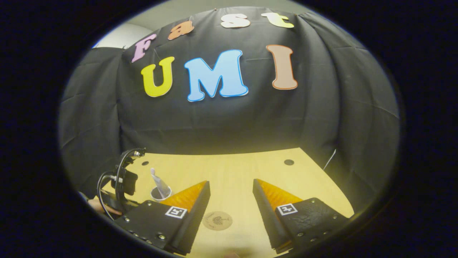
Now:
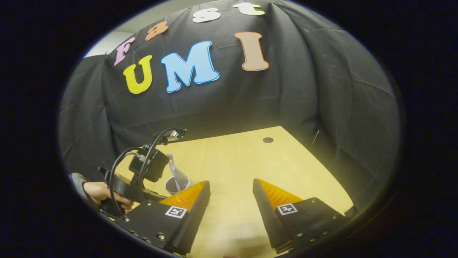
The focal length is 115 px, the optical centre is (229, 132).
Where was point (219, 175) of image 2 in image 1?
[241, 199]
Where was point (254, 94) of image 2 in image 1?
[280, 114]
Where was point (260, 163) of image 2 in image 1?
[283, 189]
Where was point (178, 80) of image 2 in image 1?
[201, 89]
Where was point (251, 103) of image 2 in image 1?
[276, 123]
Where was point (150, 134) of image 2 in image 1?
[161, 142]
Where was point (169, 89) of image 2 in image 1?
[190, 98]
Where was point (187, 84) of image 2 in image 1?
[212, 95]
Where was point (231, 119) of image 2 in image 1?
[253, 138]
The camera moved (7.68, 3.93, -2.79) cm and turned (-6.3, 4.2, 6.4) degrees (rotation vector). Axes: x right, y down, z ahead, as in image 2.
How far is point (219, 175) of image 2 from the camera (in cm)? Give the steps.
Match in image 1: (241, 199)
Lens distortion: too large to triangulate
Depth by eye: about 37.9 cm
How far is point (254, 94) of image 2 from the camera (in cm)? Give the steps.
Match in image 1: (280, 114)
Lens distortion: too large to triangulate
Depth by eye: about 59.0 cm
